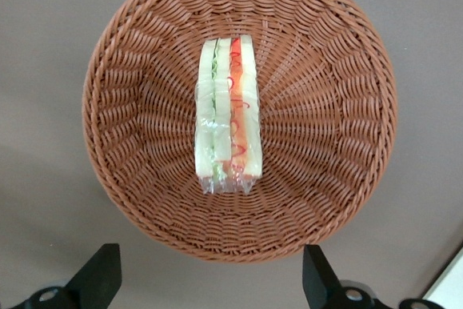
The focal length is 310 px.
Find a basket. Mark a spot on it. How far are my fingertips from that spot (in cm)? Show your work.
Where the fingertips would meet: pixel (214, 249), depth ≈ 16.3 cm
Basket: pixel (326, 83), depth ≈ 31.6 cm
Forward = object depth - fingertip depth = 31.6 - 16.3 = 15.3 cm
Right of the fingertips ≈ 10.3 cm
Down from the fingertips ≈ -12.0 cm
Distance = √(forward² + right² + down²) = √(15.3² + 10.3² + (-12.0)²) = 22.0 cm
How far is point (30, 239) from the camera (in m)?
0.401
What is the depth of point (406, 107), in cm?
33.3
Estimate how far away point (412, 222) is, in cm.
37.4
